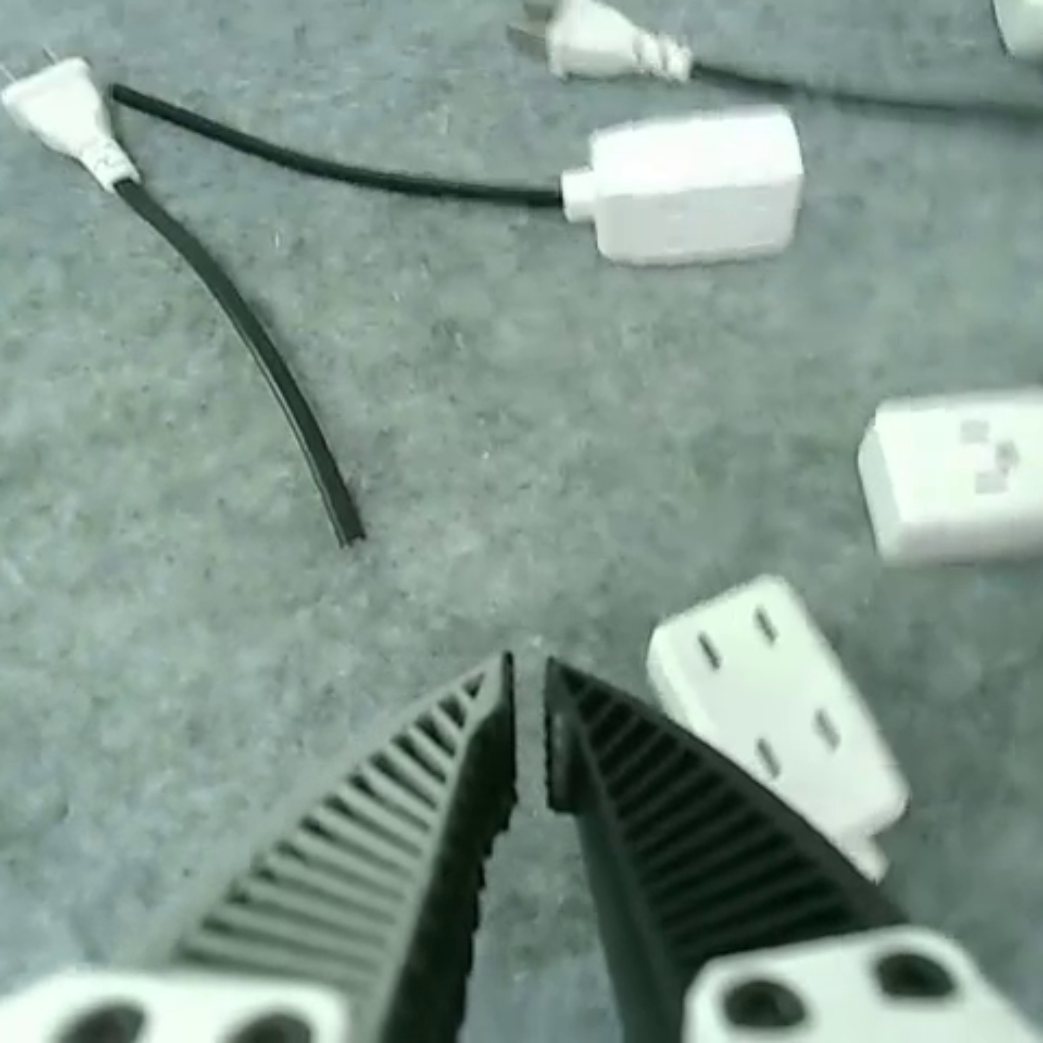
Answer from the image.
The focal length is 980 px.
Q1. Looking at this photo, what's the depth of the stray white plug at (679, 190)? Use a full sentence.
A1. The z-distance from the camera to the stray white plug at (679, 190) is 23.1 centimetres.

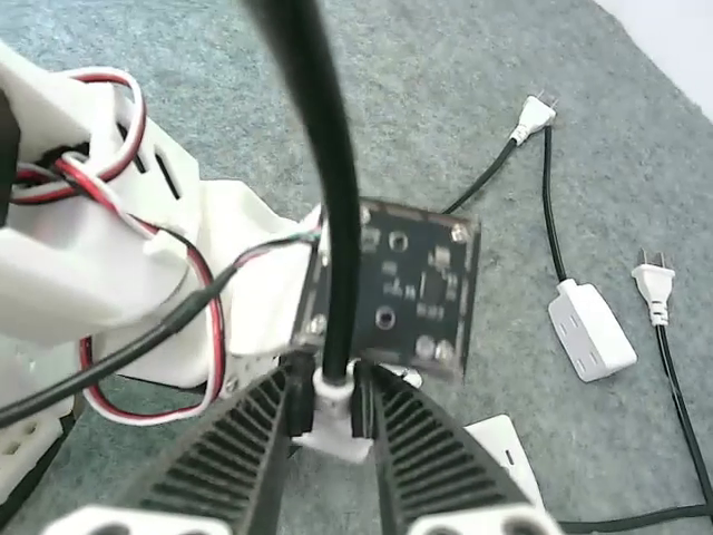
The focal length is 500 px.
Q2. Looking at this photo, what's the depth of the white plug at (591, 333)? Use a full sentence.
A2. The z-distance from the camera to the white plug at (591, 333) is 27.6 centimetres.

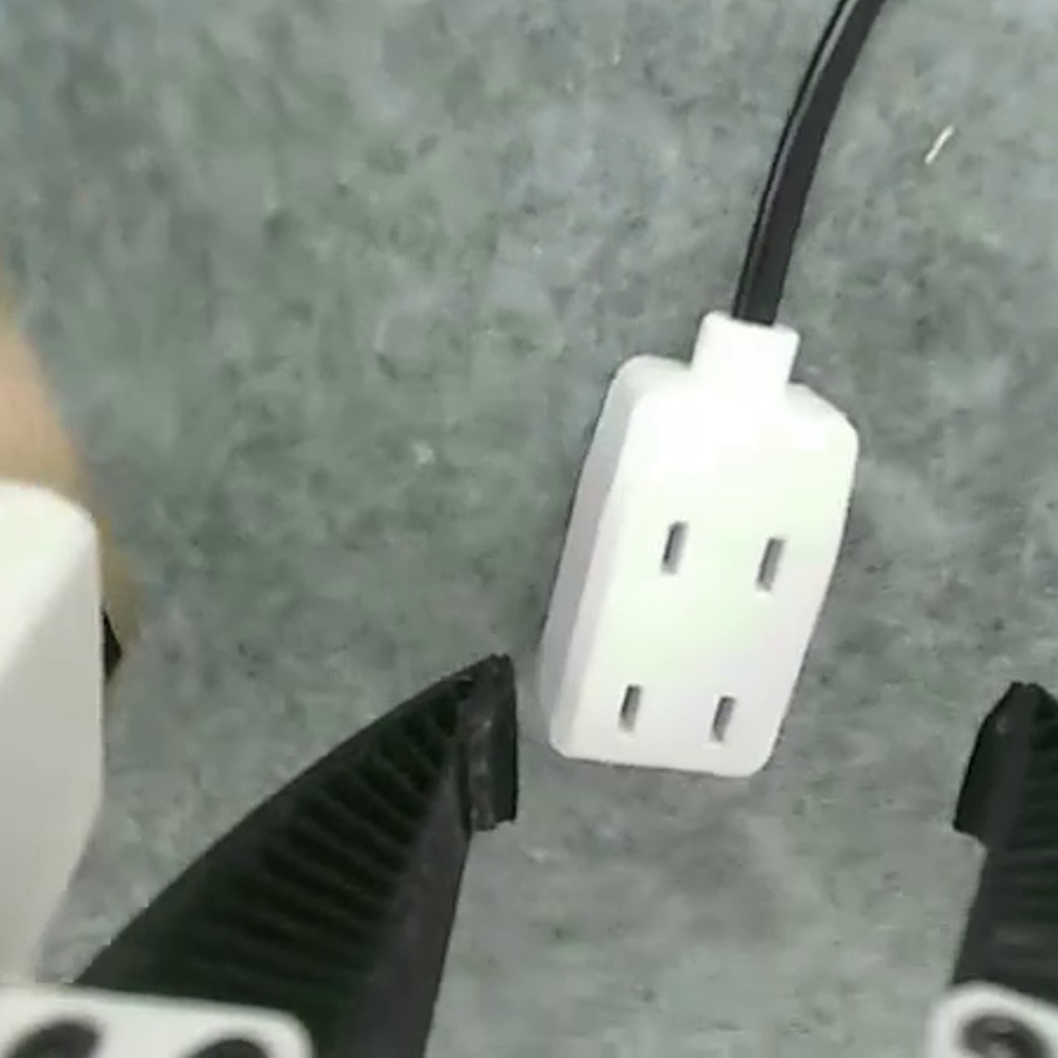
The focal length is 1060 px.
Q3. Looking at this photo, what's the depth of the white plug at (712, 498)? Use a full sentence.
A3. The z-distance from the camera to the white plug at (712, 498) is 12.4 centimetres.

